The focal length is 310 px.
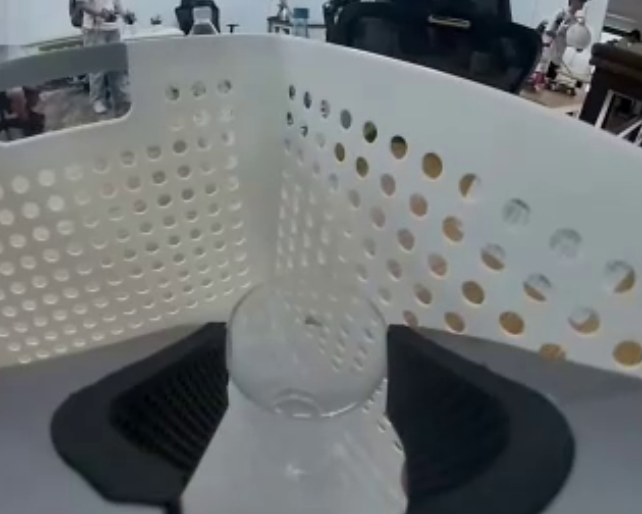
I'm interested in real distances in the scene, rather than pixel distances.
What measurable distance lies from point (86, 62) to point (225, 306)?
20.1 cm

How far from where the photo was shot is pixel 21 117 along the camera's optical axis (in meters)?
2.025

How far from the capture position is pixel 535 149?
7.2 cm

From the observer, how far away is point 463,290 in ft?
0.349

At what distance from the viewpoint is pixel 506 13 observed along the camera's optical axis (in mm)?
511

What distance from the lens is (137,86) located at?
0.421 feet

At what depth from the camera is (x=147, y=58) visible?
0.400 ft

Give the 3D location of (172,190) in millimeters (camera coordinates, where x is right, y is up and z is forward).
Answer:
(-92, 38, 176)

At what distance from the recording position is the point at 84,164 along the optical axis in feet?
0.446

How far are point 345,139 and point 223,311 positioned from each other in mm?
182

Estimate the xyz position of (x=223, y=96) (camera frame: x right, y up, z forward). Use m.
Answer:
(-0.057, 0.091, 0.157)

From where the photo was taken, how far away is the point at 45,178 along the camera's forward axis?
5.00 inches

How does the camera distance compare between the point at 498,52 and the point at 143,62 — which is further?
the point at 498,52

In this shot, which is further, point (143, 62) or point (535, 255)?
point (143, 62)

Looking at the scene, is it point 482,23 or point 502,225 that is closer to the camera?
point 502,225

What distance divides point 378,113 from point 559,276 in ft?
0.279

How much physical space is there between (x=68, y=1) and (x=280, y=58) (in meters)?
5.721

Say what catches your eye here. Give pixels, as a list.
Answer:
- clear cup (302, 364)
